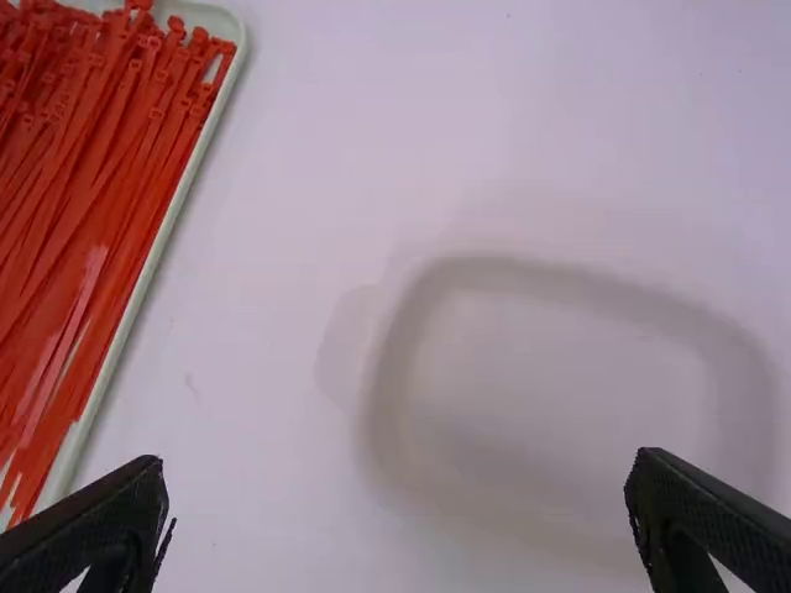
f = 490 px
Give the end-effector-frame move to the shallow white rounded-rectangle plastic dish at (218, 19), all three parts. Report lengths in millimeters.
Answer: left by 130 mm, then up by 105 mm, then forward by 325 mm
